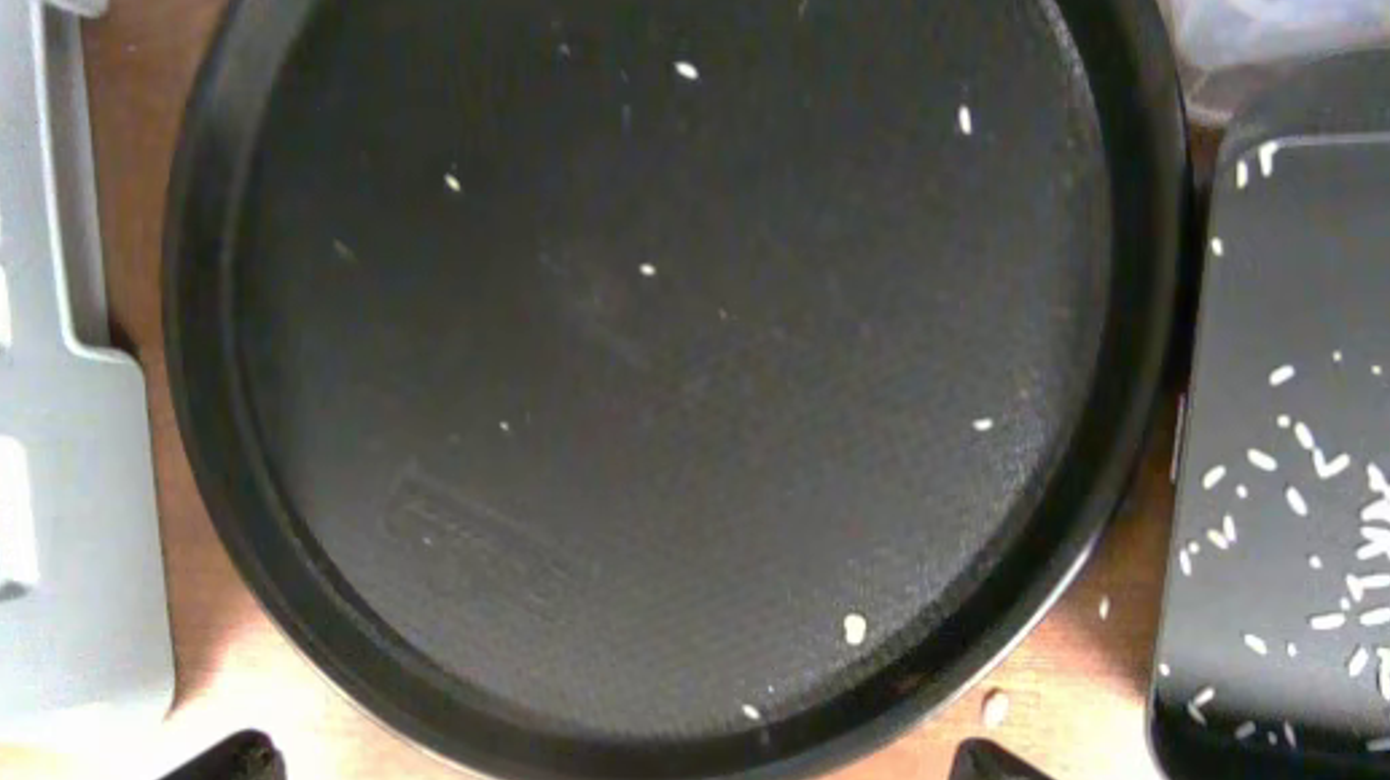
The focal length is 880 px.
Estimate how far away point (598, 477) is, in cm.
31.4
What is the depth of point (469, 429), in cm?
33.3
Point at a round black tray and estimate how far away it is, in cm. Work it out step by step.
Location: (670, 359)
Opposite edges: (176, 392), (1154, 392)
Size in the image = 1154 - 176 = 978 px
Real size ≈ 35.2 cm
Distance = focal length × real size / size in the image = 880 × 35.2 / 978 = 31.7 cm
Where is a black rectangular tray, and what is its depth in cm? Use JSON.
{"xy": [1289, 302], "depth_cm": 23.3}
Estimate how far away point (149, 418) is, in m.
0.40
